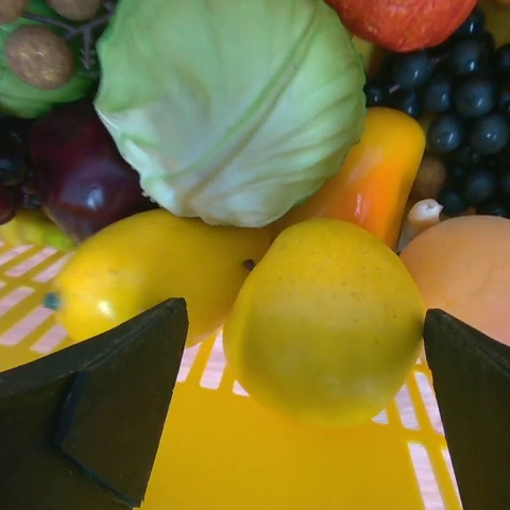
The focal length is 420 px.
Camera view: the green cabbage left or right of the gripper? Left.
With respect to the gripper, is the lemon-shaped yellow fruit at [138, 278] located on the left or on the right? Left.
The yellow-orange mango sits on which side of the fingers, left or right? Right.
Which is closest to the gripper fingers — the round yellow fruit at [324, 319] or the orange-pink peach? The round yellow fruit.
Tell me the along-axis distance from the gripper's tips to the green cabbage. 3.5 centimeters.
